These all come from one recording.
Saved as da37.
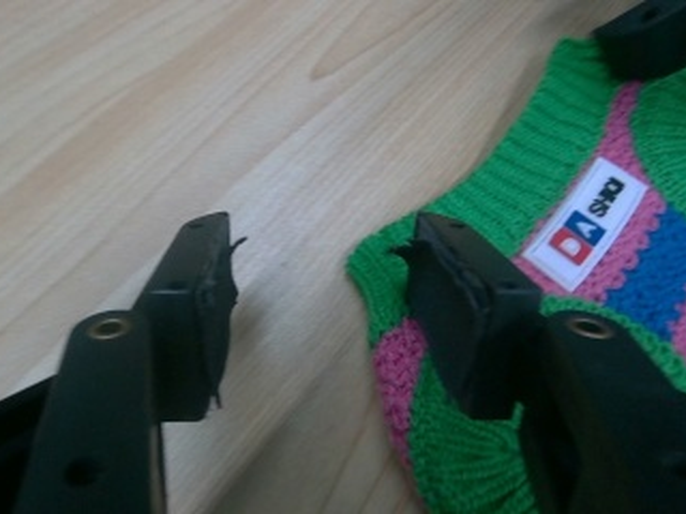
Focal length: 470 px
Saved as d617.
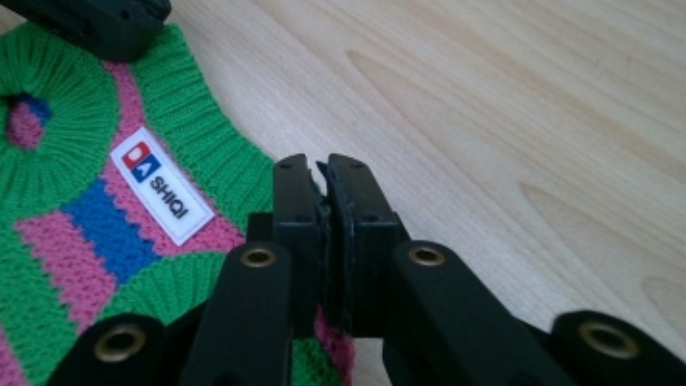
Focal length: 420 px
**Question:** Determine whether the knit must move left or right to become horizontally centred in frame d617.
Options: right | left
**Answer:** right

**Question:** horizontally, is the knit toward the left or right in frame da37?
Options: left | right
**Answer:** right

